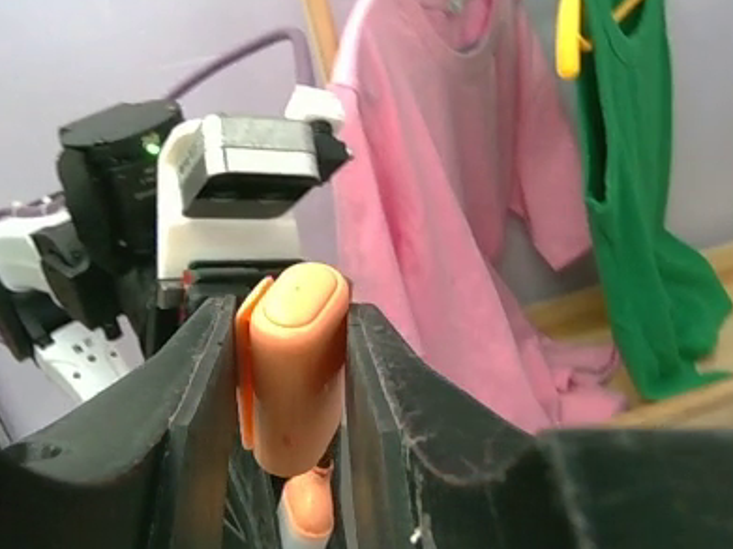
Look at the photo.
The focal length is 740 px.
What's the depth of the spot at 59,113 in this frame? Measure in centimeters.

Roughly 70.7cm.

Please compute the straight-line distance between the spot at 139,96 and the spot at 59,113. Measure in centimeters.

Roughly 8.2cm.

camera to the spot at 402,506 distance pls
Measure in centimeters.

Roughly 6.7cm.

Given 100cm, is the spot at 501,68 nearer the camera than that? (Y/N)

Y.

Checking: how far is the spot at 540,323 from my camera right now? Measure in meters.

Roughly 0.912m.

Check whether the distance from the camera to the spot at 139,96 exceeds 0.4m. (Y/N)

Y.

